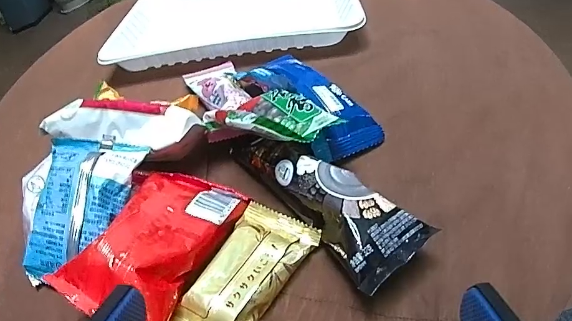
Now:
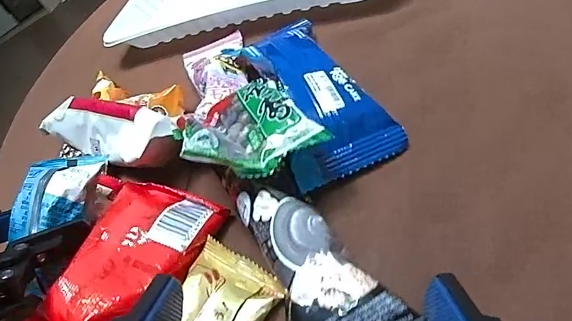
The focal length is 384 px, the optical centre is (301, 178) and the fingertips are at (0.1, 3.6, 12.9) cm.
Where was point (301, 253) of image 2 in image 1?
[343, 188]
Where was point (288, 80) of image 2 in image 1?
[302, 89]
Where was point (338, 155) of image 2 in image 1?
[341, 142]
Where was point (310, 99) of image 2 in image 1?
[321, 102]
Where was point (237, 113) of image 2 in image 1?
[266, 109]
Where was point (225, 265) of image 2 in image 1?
[268, 221]
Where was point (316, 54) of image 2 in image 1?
[316, 75]
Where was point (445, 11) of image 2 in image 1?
[397, 55]
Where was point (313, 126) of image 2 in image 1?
[331, 116]
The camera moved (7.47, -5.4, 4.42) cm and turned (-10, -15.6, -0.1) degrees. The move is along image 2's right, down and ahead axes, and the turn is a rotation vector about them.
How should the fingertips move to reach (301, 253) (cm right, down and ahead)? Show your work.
Match in image 1: (343, 188)
Lens distortion: small
With the camera's turn undone = (343, 188) rotated by (10, 15.6, 0.1) degrees = (456, 119)
Disparity in x = 456 - 301 = 155 px
Pixels from centre = 456 - 301 = 155 px
Depth = (focal length · move right - pixels from centre · move ahead) / disparity = (384 · 7.47 - 155 · 4.42) / 155 = (2868.48 - 685.1) / 155 = 2183.38 / 155 = 14.1 cm
Right of the camera = (x - centre x) · depth / focal length = (301 - 301) · 14.1 / 384 = 0.0 cm
Down from the camera = (y - centre y) · depth / focal length = (253 - 178) · 14.1 / 384 = 2.8 cm
Offset = (right, down, depth) - fingertips = (0.0, 2.8, 14.1) - (0.1, 3.6, 12.9) = (-0.1, -0.8, 1.2) cm
Is that point where the fingertips would close? maybe
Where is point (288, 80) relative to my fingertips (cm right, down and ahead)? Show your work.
Match in image 1: (302, 89)
Lens distortion: small
With the camera's turn undone = (302, 89) rotated by (10, 15.6, 0.1) degrees = (413, 9)
Disparity in x = 413 - 288 = 125 px
Pixels from centre = 413 - 301 = 112 px
Depth = (focal length · move right - pixels from centre · move ahead) / disparity = (384 · 7.47 - 112 · 4.42) / 125 = (2868.48 - 495.04) / 125 = 2373.44 / 125 = 19.0 cm
Right of the camera = (x - centre x) · depth / focal length = (288 - 301) · 19.0 / 384 = -0.6 cm
Down from the camera = (y - centre y) · depth / focal length = (80 - 178) · 19.0 / 384 = -4.8 cm
Offset = (right, down, depth) - fingertips = (-0.6, -4.8, 19.0) - (0.1, 3.6, 12.9) = (-0.7, -8.4, 6.1) cm
Is that point where the fingertips would close? no
